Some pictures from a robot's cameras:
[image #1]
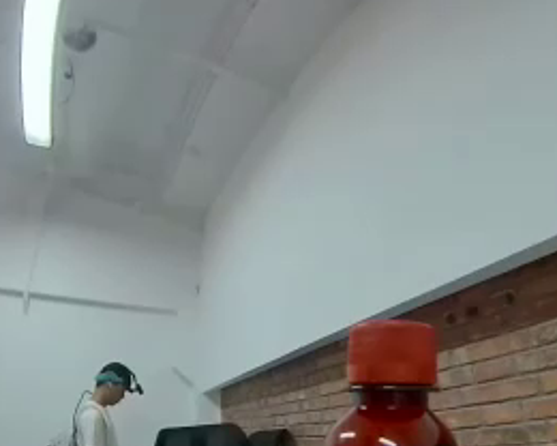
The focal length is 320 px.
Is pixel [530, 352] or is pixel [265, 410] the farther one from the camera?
pixel [265, 410]

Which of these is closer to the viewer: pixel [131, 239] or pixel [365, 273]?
pixel [365, 273]

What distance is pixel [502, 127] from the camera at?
~2.2 feet

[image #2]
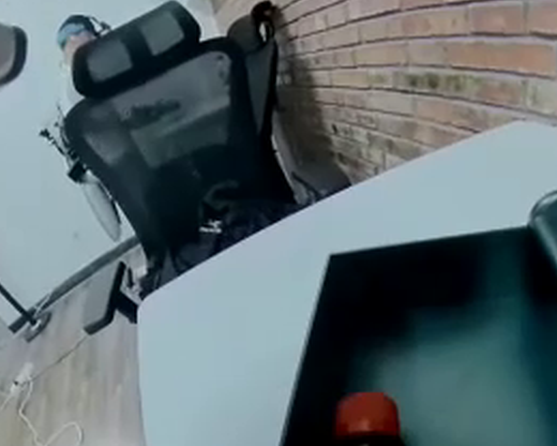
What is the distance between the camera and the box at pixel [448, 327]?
~0.5 feet

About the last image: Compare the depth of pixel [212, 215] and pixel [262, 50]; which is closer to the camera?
pixel [212, 215]

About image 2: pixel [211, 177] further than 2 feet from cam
yes

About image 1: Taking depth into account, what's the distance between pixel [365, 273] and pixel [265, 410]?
~4.1 feet

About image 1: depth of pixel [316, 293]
~4.1 feet

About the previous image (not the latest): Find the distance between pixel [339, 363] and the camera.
~4.0 feet

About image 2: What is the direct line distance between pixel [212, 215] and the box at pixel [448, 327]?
~2.8 feet

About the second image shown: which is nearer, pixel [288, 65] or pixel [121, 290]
pixel [121, 290]

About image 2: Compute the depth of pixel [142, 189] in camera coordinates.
~3.2 feet

